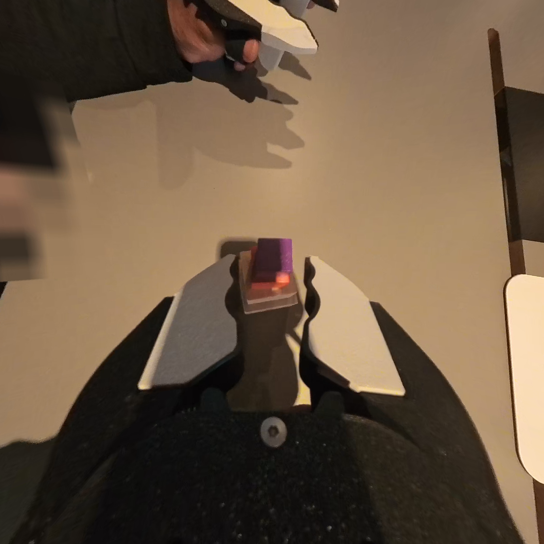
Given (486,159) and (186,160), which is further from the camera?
(486,159)

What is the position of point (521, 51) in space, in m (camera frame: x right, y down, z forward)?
(0.411, -0.364, 0.377)

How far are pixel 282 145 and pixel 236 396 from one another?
1.011 ft

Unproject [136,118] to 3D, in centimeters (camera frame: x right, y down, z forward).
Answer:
(-17.4, -19.7, 29.4)

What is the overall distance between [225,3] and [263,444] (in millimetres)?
328

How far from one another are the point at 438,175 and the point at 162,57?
385mm

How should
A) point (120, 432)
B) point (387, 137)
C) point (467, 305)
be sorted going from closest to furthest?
point (120, 432) < point (467, 305) < point (387, 137)

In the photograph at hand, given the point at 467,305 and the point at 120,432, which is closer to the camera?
the point at 120,432

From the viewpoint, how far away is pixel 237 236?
272 millimetres

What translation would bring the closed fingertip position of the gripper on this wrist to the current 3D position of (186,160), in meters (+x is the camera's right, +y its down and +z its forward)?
(-0.107, -0.130, 0.145)

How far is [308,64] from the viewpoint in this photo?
335 millimetres

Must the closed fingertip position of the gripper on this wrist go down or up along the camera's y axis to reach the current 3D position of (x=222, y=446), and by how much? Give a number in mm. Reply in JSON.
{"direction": "down", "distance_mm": 46}

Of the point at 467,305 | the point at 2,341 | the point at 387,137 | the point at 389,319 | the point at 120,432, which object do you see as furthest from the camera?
the point at 387,137

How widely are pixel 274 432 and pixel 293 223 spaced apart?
251mm

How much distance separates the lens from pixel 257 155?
0.975ft

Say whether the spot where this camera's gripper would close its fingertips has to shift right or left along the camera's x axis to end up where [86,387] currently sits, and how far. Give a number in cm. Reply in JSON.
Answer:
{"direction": "left", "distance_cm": 4.8}

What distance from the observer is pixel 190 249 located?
26.4 centimetres

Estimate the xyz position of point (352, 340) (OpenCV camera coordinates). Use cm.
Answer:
(2.6, 2.2, 7.3)

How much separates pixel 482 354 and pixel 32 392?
47.9cm

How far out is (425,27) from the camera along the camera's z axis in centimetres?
37.0

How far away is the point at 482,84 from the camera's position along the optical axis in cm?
35.4

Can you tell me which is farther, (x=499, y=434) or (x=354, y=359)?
(x=499, y=434)

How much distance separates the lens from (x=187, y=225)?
0.270 m

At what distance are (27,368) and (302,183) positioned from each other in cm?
35.7

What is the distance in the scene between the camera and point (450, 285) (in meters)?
0.281

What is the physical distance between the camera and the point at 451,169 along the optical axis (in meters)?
0.317

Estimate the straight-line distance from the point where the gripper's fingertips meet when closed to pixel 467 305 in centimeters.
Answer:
27.8
